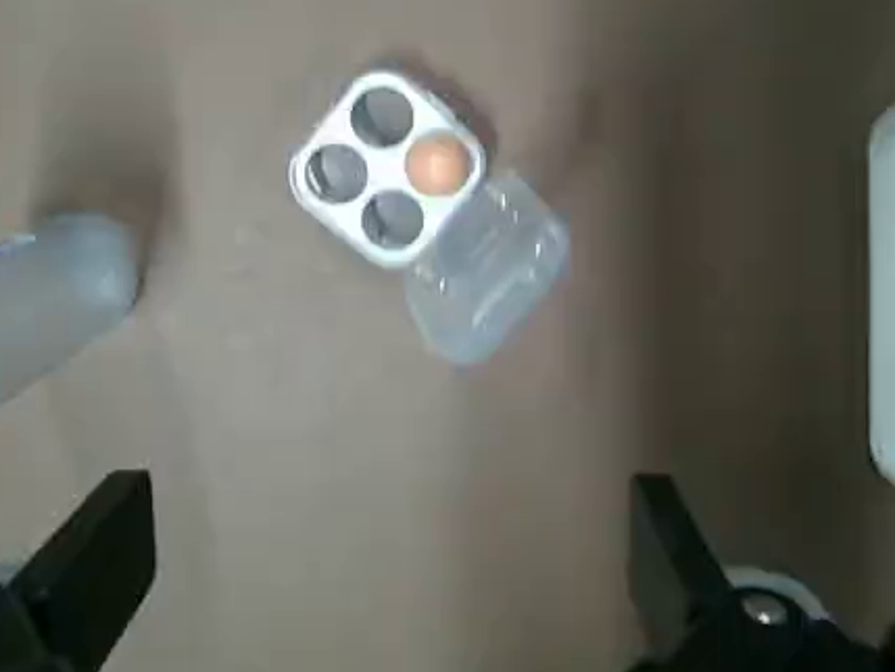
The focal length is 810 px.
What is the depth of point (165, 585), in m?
0.603
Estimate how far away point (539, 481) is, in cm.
58.1
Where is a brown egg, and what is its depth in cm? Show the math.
Location: (439, 163)
Endpoints: (405, 164), (470, 164)
Size in pixels = 470 − 405 = 65 px
Actual size ≈ 4.0 cm
Distance = focal length × actual size / size in pixels = 810 × 4.0 / 65 = 49.8 cm
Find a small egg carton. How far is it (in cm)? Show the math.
Location: (349, 180)
Endpoints: (335, 232), (441, 102)
Size in pixels = √((441 − 335)² + (232 − 102)²) = 168 px
Actual size ≈ 10.7 cm
Distance = focal length × actual size / size in pixels = 810 × 10.7 / 168 = 51.6 cm
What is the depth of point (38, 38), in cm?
54.2
